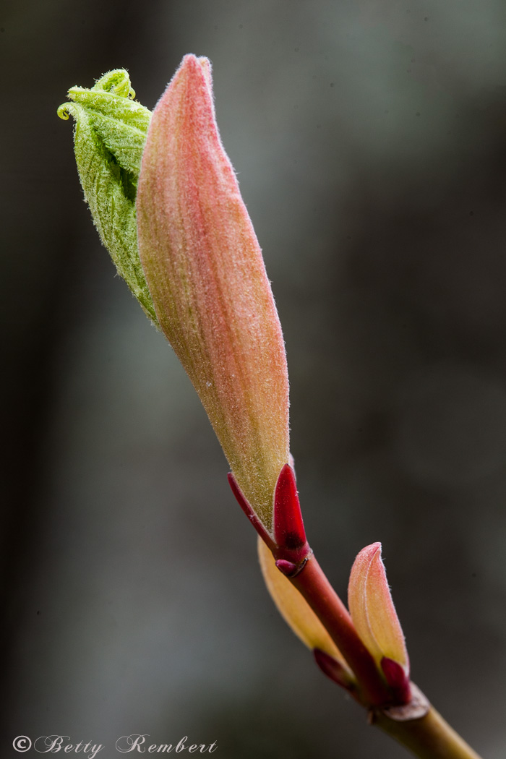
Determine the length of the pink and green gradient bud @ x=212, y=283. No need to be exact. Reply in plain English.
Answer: Estimated 1 in.
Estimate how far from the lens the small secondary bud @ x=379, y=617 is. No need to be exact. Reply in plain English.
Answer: Estimated at 2 in.
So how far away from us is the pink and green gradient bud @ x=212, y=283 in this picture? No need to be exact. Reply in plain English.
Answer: About 2 in.
